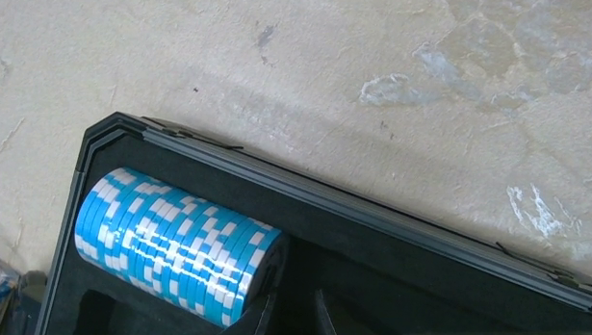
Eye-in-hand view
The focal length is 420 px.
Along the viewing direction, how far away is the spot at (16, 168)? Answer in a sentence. In this image, the depth of the spot at (16, 168) is roughly 0.240 m.
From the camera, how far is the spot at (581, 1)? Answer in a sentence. The spot at (581, 1) lies at roughly 0.161 m from the camera.
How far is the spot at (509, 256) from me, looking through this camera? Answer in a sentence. Seen from the camera, the spot at (509, 256) lies at a depth of 0.140 m.
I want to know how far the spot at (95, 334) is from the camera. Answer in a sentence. As far as I can tell, the spot at (95, 334) is 0.174 m from the camera.
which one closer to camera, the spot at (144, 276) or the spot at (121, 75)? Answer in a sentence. Between the spot at (144, 276) and the spot at (121, 75), the one closer to the camera is the spot at (144, 276).
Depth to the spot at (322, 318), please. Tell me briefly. The spot at (322, 318) is at a depth of 0.107 m.
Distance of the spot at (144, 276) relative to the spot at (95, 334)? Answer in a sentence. The estimated distance from the spot at (144, 276) to the spot at (95, 334) is 0.063 m.
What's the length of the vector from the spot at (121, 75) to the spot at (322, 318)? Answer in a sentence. The distance from the spot at (121, 75) to the spot at (322, 318) is 0.171 m.
